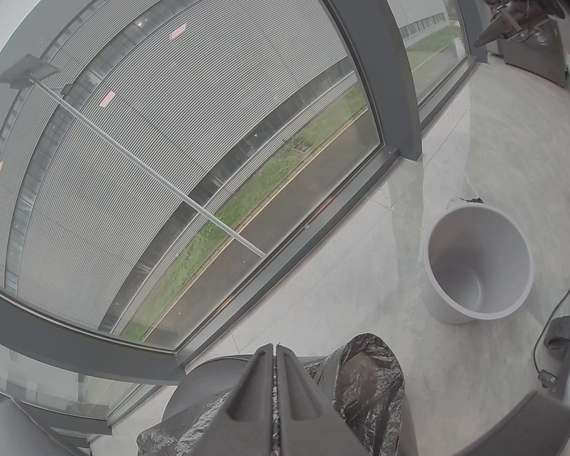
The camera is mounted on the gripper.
1. Who's farther from the camera here, the spot at pixel (x=417, y=368) or the spot at pixel (x=383, y=257)?
the spot at pixel (x=383, y=257)
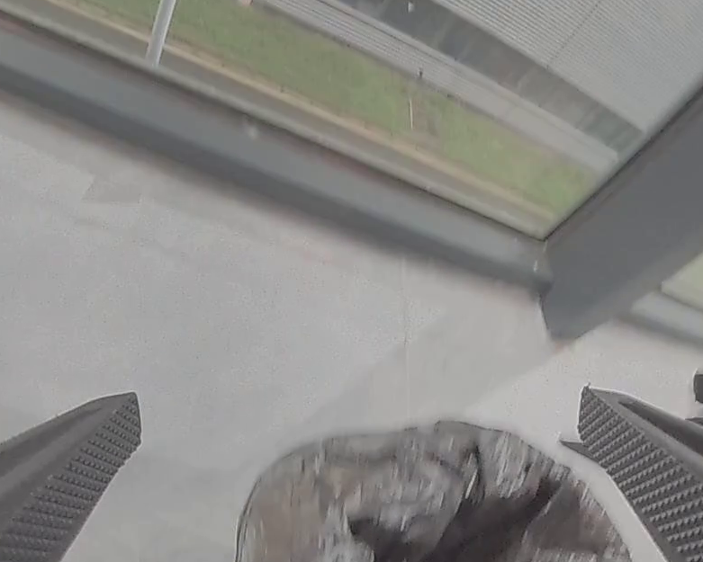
2. Who's farther from the camera here, the spot at pixel (x=503, y=211) or the spot at pixel (x=652, y=55)?
the spot at pixel (x=503, y=211)
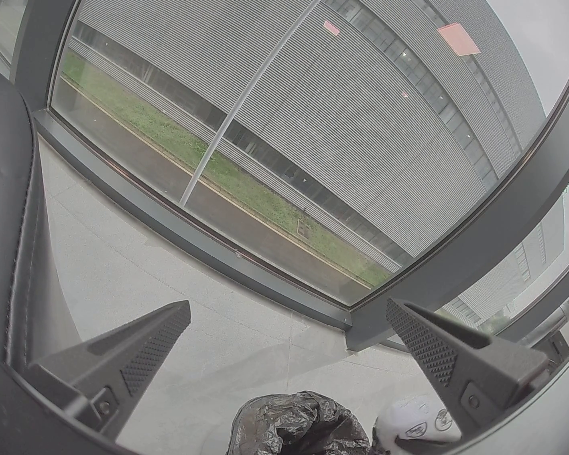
3. Who's farther from the camera here, the spot at pixel (x=213, y=298) or the spot at pixel (x=272, y=35)?
the spot at pixel (x=213, y=298)
